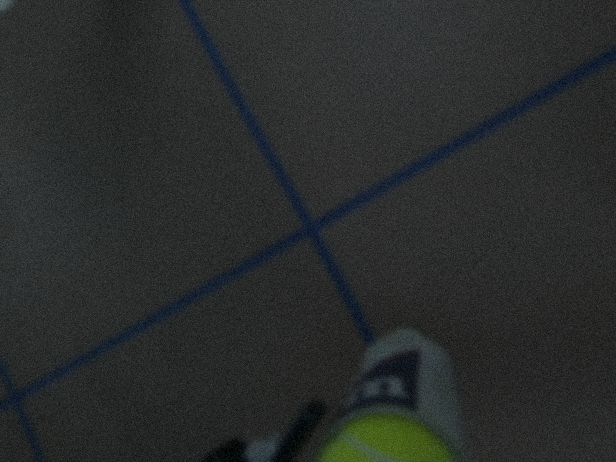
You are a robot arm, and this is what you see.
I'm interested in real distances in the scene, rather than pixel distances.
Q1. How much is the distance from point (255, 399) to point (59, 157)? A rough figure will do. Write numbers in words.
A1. Three hundred forty-one millimetres.

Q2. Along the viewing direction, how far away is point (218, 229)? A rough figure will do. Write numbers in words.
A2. Four hundred forty-eight millimetres.

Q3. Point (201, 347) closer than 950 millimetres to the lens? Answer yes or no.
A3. Yes.

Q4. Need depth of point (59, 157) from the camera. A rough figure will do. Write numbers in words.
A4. Four hundred ninety-five millimetres.

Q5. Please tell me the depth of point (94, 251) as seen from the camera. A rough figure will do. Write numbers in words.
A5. Four hundred eighty-four millimetres.

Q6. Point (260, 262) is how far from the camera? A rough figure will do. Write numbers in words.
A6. Four hundred thirty-eight millimetres.

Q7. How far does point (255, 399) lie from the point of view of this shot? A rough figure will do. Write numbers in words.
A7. Four hundred thirty-nine millimetres.

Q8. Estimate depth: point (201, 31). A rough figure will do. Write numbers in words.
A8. Four hundred fifty-one millimetres.

